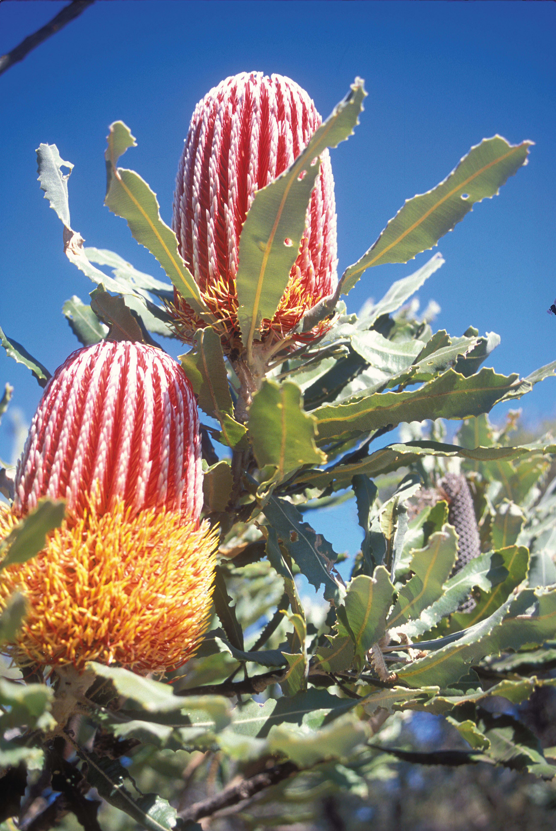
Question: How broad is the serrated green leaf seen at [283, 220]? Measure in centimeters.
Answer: 2.5 centimeters

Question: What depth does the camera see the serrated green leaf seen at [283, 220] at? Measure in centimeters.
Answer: 36.8 centimeters

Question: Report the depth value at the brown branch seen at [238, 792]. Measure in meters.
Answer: 0.450 meters

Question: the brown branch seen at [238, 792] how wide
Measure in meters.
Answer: 0.010 meters

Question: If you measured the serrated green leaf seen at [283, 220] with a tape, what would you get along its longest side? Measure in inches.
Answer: 4.9 inches

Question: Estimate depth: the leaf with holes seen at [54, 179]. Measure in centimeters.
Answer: 41.6 centimeters

